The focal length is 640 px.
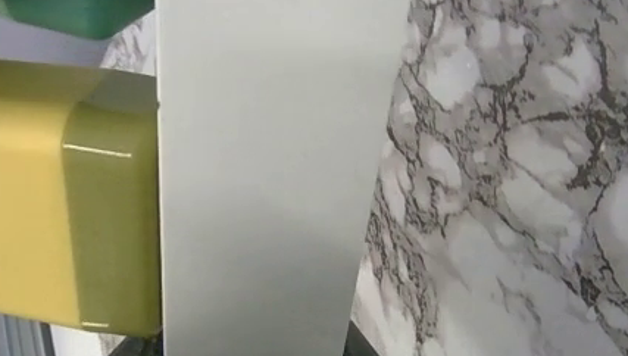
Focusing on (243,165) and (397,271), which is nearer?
(243,165)

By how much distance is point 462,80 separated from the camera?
0.231 meters

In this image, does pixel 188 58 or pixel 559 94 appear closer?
pixel 188 58

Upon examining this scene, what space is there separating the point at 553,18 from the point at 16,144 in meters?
0.171

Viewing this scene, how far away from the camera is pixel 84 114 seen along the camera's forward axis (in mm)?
99

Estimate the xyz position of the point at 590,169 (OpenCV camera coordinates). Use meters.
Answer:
(0.079, -0.002, 0.189)

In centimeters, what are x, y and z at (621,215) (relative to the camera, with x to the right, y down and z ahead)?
(8.4, 1.1, 18.0)

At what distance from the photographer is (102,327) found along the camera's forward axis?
0.366 feet

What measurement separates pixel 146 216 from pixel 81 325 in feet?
0.092

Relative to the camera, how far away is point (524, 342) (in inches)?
7.58

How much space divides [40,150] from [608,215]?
0.497 ft

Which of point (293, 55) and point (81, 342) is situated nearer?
point (293, 55)

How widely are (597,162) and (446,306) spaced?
0.216 ft

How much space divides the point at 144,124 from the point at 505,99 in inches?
5.84

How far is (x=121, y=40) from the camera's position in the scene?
1.564 feet

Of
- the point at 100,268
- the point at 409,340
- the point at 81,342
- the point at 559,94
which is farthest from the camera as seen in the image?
the point at 81,342

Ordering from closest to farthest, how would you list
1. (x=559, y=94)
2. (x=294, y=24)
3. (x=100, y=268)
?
1. (x=294, y=24)
2. (x=100, y=268)
3. (x=559, y=94)

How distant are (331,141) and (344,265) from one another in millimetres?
21

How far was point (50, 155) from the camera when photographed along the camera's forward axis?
3.82 inches

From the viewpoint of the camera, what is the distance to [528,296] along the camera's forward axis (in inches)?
7.66

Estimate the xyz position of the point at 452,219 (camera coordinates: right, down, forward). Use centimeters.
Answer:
(4.7, 1.5, 22.2)

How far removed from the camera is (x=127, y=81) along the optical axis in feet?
0.356

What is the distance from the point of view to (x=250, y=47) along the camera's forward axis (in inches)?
3.42
